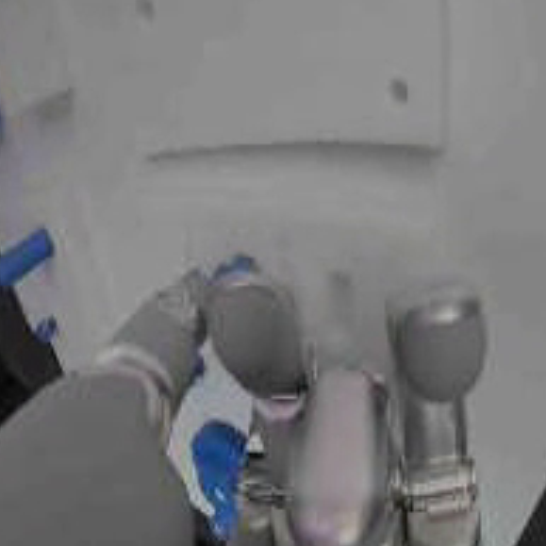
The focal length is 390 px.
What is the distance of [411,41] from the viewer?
84mm

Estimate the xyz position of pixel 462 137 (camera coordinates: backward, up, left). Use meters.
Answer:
(-0.091, 0.029, -0.047)

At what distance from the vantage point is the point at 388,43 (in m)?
0.087

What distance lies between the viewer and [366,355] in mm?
121

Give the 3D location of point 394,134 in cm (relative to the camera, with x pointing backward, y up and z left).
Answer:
(-9.4, 2.8, -3.0)

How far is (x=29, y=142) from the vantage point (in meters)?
0.205

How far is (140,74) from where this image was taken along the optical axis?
130mm

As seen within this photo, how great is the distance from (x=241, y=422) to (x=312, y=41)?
5.78 inches

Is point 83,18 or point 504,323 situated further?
point 83,18

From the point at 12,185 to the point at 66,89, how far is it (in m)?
0.127

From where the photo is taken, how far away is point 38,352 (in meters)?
0.398

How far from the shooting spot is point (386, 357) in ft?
0.385

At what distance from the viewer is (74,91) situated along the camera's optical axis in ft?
0.534

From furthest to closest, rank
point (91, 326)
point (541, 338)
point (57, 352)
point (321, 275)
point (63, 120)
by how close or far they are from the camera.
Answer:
point (57, 352) > point (91, 326) > point (63, 120) > point (321, 275) > point (541, 338)

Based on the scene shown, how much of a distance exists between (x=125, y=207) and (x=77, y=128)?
0.137 ft

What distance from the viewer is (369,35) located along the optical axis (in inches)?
3.49

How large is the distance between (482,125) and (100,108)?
146 mm

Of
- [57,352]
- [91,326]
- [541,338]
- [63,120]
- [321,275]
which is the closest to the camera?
[541,338]

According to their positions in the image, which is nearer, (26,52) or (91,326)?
(26,52)

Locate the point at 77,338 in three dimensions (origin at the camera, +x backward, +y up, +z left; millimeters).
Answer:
(-249, -33, 139)

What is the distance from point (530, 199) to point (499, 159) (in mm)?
11

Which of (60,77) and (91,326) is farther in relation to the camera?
(91,326)

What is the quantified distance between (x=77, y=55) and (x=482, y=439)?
200mm
